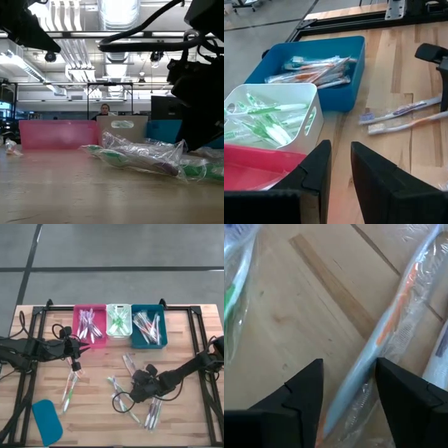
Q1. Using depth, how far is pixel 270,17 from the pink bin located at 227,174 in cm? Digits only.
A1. 349.6

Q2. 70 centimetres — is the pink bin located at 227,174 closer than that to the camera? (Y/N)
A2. Y

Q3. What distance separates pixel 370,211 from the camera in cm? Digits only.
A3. 7.6

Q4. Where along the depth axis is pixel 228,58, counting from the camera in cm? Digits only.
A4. 265.2

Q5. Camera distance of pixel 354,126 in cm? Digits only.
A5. 38.2

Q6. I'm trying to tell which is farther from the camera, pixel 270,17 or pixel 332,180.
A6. pixel 270,17

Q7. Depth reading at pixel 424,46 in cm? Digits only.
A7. 35.5

